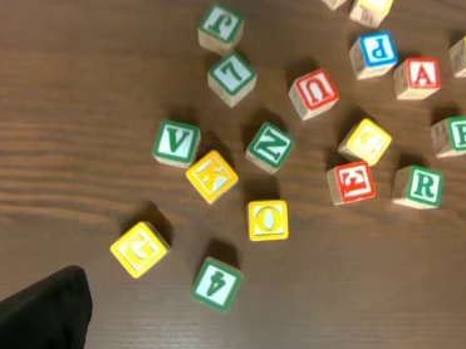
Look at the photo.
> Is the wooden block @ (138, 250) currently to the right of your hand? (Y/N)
N
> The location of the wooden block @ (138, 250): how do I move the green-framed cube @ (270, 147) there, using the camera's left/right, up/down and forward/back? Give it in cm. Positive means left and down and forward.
[9.6, 7.5, -2.9]
